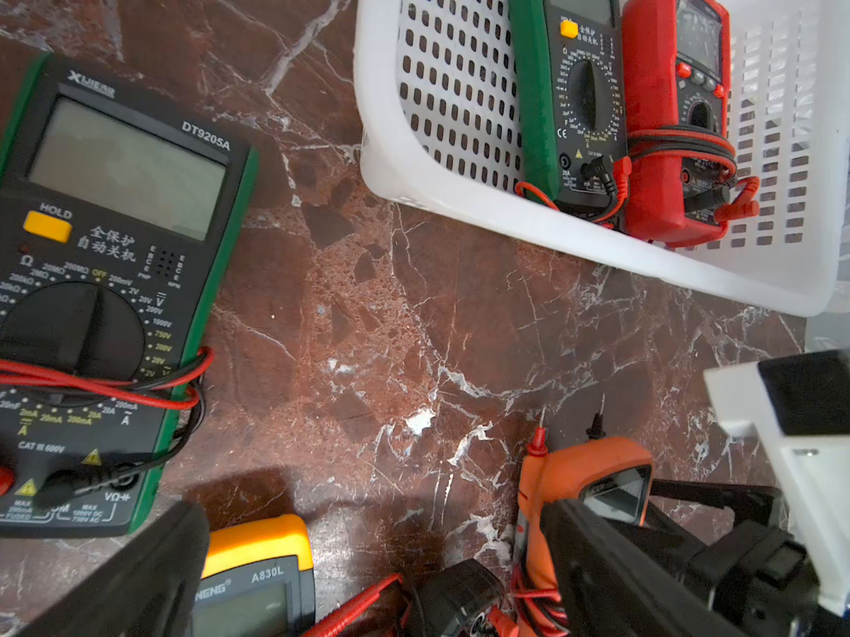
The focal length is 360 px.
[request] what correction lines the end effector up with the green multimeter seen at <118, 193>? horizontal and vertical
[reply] Left: 10.4 cm and up: 6.5 cm.
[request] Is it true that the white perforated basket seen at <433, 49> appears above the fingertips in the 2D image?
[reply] Yes.
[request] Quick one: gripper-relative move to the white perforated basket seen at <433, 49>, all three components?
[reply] Right: 3.8 cm, up: 12.8 cm and forward: 21.8 cm.
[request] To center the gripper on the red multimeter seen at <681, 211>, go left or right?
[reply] Right.
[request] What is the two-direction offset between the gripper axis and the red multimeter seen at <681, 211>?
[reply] Right: 20.6 cm and up: 3.9 cm.
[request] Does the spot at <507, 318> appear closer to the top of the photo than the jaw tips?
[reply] Yes.
